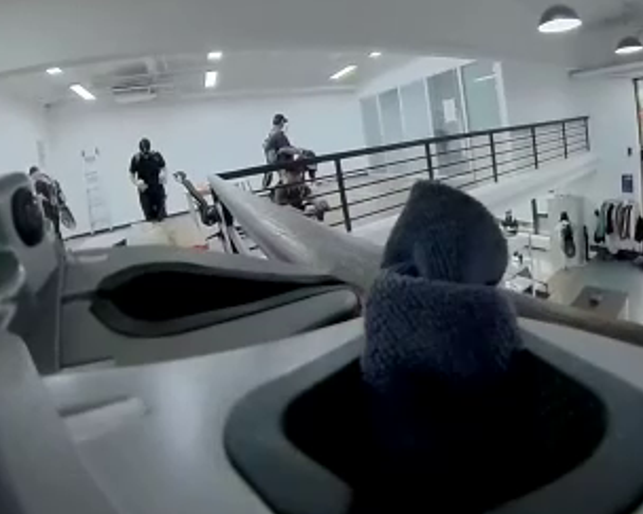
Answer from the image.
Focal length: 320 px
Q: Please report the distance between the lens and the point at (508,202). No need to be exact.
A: 4.10 metres
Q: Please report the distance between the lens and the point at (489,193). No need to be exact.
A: 3.95 metres
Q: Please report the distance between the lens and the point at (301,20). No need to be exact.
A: 2.71 metres
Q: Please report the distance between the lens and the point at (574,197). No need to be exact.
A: 5.96 metres
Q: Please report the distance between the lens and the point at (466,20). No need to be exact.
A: 3.14 metres
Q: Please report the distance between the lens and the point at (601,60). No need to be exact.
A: 3.85 metres
